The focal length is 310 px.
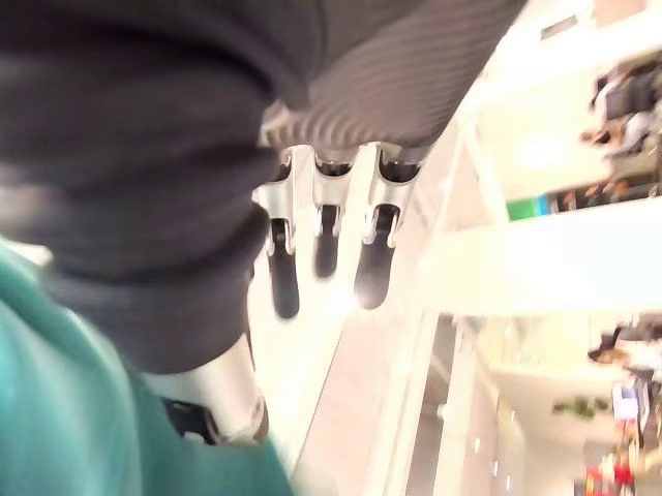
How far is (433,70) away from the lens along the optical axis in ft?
0.221

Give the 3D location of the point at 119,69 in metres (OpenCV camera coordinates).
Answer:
(-0.025, -0.024, 0.039)

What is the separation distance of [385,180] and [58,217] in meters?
0.103

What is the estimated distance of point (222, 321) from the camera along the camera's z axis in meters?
0.069

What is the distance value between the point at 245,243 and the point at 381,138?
1.99 inches

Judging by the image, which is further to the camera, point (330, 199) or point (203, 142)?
point (330, 199)

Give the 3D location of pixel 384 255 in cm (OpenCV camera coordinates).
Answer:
(3.0, -0.2, 14.8)

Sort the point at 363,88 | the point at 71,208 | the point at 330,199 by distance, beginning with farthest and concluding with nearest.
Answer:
the point at 330,199, the point at 363,88, the point at 71,208

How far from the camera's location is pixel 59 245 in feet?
0.161

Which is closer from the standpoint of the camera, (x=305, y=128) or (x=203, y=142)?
(x=203, y=142)

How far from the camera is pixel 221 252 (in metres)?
0.061

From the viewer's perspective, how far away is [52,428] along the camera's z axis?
0.139 meters

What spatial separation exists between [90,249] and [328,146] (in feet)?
0.192

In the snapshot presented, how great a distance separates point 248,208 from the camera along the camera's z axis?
62mm

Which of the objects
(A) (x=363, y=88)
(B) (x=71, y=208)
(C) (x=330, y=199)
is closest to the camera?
(B) (x=71, y=208)

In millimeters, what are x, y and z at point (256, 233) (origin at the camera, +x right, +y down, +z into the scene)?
(-14, -6, 66)

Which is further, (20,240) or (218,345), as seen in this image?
(218,345)

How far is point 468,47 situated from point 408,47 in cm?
1.3

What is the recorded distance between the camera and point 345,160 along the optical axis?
14.3 cm

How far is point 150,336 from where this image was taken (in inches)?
2.48

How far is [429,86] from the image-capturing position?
0.231 feet

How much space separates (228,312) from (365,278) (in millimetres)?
97
